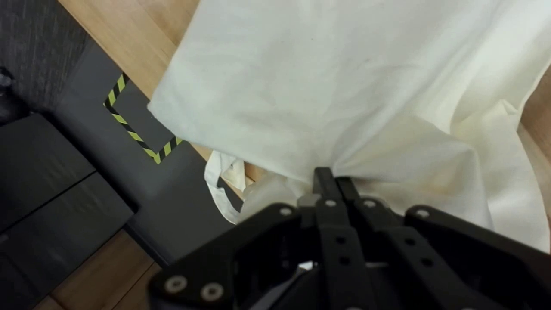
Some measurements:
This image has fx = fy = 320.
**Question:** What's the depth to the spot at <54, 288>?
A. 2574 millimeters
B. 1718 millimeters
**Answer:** B

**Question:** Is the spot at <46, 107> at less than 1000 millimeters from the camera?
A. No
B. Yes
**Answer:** A

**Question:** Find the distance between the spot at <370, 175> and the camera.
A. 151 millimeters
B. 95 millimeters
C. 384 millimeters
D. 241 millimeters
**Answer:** A

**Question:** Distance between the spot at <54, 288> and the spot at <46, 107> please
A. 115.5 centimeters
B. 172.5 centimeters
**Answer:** A

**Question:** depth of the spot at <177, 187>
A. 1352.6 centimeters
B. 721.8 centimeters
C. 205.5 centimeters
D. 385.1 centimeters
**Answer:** C

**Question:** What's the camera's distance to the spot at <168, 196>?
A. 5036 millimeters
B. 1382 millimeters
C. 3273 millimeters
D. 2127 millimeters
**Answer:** D

